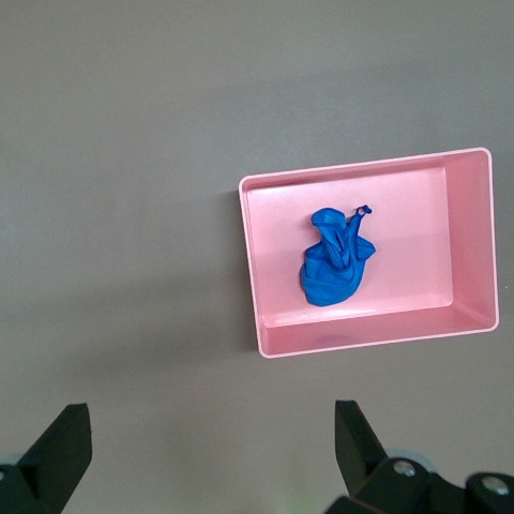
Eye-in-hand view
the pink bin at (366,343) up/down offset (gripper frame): down: 10 cm
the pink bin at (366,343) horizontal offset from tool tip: right: 18 cm
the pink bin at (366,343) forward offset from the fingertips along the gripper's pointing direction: 38 cm
